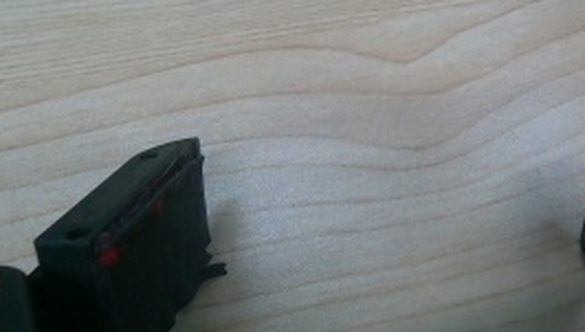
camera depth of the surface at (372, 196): 103 mm
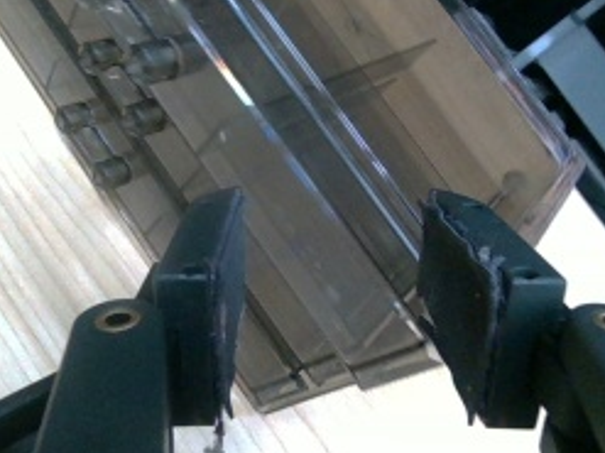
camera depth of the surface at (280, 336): 178 mm
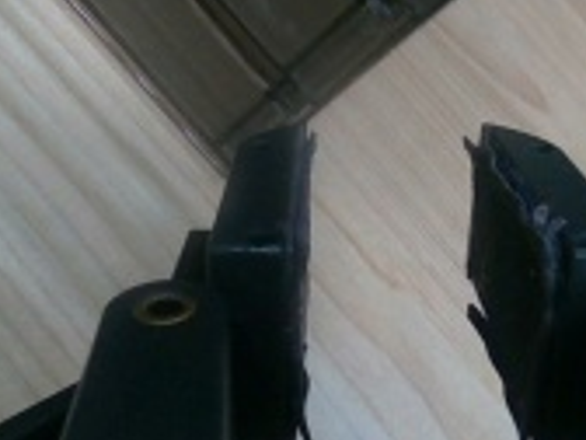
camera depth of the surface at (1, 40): 162 mm
